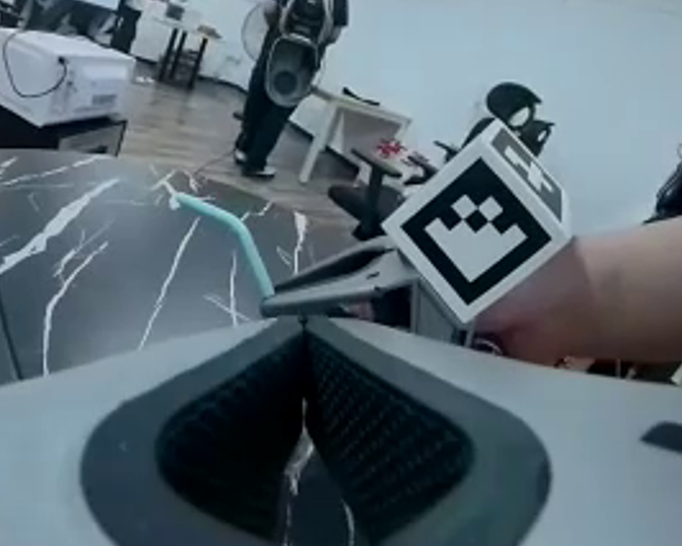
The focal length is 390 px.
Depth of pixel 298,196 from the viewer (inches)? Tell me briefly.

In camera coordinates, pixel 298,196 has a depth of 109 in.

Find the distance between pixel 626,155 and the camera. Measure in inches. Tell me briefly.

In this image, the depth of pixel 626,155 is roughly 88 in.

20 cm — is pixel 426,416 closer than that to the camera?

yep

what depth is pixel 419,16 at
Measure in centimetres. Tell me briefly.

From the viewpoint of this photo, pixel 419,16 is 310 cm away.

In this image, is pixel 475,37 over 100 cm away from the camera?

yep

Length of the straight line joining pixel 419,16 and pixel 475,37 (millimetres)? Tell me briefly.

The distance of pixel 419,16 from pixel 475,37 is about 682 mm.

